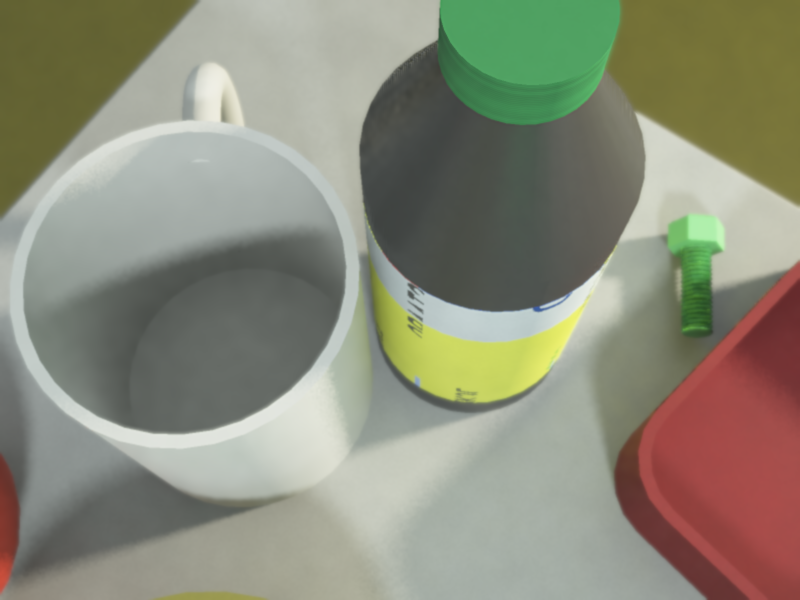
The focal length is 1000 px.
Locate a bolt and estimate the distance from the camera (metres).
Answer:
(696, 269), 0.319 metres

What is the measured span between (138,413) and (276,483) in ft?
0.20

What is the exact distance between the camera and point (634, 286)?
0.33 m

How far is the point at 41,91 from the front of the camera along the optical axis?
52.45 inches

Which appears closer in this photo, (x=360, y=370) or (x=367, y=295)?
(x=360, y=370)

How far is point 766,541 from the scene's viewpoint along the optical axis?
0.982 ft

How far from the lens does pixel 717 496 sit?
30.4 centimetres

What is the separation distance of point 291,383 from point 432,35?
0.454ft

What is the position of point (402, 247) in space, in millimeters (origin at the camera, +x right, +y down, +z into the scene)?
(1, -11, 208)

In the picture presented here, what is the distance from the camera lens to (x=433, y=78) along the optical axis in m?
0.19

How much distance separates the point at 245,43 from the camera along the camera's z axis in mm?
361

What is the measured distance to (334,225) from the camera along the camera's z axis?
24.1cm

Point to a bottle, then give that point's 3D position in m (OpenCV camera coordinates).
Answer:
(495, 195), at (0.018, -0.020, 0.189)

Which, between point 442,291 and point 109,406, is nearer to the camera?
point 442,291

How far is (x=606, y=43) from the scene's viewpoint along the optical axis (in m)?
0.16

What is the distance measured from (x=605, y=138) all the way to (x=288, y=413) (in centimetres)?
9.0

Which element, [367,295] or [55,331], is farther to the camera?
[367,295]

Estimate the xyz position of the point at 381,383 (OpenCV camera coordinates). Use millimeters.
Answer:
(-6, 27, 319)

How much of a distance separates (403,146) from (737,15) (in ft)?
4.28
